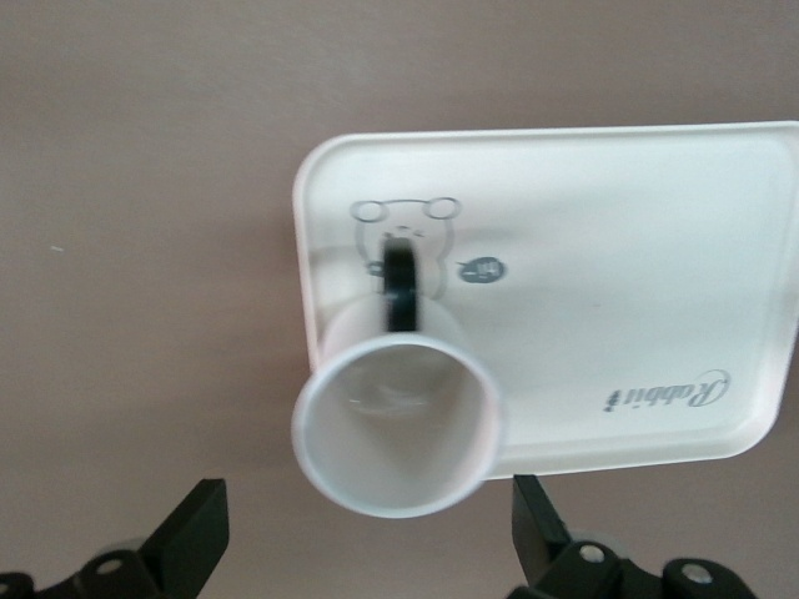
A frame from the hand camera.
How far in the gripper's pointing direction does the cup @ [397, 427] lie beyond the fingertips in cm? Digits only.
13.2
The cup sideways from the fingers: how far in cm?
right 0.7
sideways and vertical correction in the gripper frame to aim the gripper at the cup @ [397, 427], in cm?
right 0.7 and down 2.5
